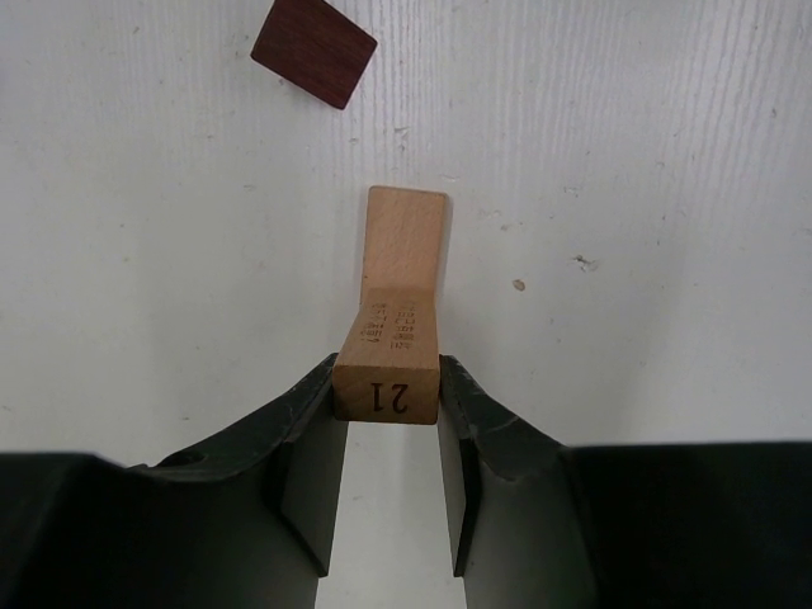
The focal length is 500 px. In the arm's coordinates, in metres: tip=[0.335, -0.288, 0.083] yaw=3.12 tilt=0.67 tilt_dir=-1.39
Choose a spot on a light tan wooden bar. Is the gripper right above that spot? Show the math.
Light tan wooden bar: pixel (404, 298)
Spot straight below the gripper: (390, 365)
Offset right in the image ≈ -0.002 m
Offset up in the image ≈ 0.012 m
Image right, in the arm's axes = (cos(yaw), sin(yaw)) = (cos(3.12), sin(3.12)) = (-1.000, 0.022)
Image up, in the arm's axes = (-sin(yaw), cos(yaw)) = (-0.022, -1.000)
Move = offset right · image right + offset up · image up = -0.002 · (-1.000, 0.022) + 0.012 · (-0.022, -1.000) = (0.002, -0.012) m
New position = tip + move = (0.335, -0.288) + (0.002, -0.012) = (0.337, -0.300) m
Length of the move = √(0.002² + (-0.012)²) = 0.012 m
Lined up (within 0.02 m)? 0.012 < 0.02, so yes
